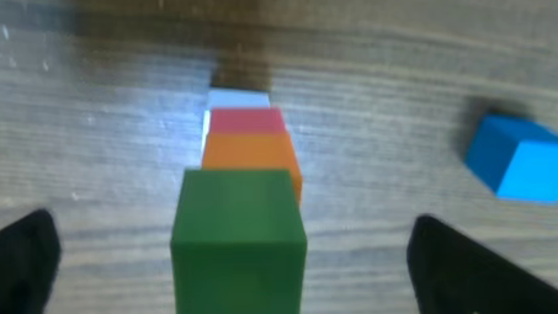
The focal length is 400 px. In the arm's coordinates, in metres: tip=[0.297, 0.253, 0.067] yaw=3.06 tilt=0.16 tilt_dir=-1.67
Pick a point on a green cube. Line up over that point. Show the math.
Green cube: pixel (239, 237)
Where the gripper would land: (232, 235)
Error right in the picture ≈ 0.002 m
Error up in the picture ≈ 0.014 m
Picture right, in the arm's axes = (cos(yaw), sin(yaw)) = (cos(3.06), sin(3.06)) = (-0.997, 0.082)
Picture up, in the arm's axes = (-sin(yaw), cos(yaw)) = (-0.082, -0.997)
Move = error right · picture right + error up · picture up = 0.002 · (-0.997, 0.082) + 0.014 · (-0.082, -0.997) = (-0.003, -0.014) m
Target = tip + move = (0.297, 0.253) + (-0.003, -0.014) = (0.294, 0.239) m
Length of the move = √((-0.003)² + (-0.014)²) = 0.014 m
Lined up already (within 0.02 m)? 0.014 < 0.02, so yes
